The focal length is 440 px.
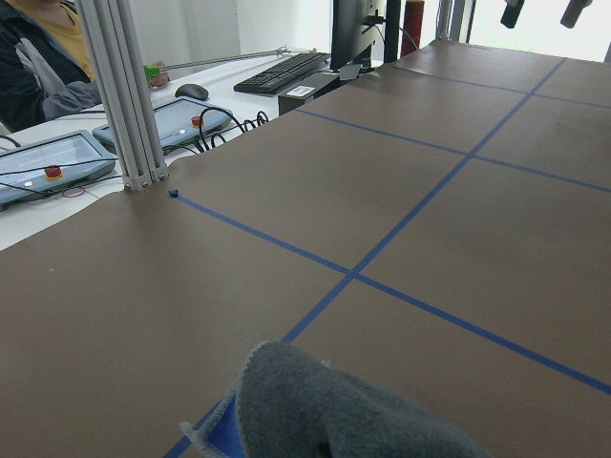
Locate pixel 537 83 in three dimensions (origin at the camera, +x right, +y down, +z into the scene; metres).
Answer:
(0.576, -0.368, 1.101)

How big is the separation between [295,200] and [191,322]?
26.7 centimetres

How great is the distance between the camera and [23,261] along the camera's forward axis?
1.857 ft

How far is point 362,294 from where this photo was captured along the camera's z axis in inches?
19.87

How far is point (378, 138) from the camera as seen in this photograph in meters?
0.850

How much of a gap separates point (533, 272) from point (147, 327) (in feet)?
1.463

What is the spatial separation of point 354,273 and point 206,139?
0.706 m

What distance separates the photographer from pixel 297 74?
4.863ft

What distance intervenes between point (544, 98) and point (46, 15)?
144.3 cm

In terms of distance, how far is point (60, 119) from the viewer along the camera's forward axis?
1241mm

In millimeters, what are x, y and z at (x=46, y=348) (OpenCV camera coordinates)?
(-264, 119, 450)

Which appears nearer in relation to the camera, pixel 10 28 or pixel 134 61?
pixel 134 61

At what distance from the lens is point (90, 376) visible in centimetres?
42.2

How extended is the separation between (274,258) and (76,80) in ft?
3.856

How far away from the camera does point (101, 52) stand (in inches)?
22.61

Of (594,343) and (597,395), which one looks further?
(594,343)

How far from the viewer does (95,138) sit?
42.40 inches

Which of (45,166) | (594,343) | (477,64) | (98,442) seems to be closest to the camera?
(98,442)

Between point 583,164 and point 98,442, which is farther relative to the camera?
point 583,164

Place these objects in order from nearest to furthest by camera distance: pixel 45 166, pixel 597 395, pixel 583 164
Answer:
pixel 597 395 < pixel 583 164 < pixel 45 166

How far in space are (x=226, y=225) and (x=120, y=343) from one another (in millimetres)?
223

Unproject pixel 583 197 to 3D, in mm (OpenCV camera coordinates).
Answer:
(415, -50, 662)

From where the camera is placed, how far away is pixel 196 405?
395mm
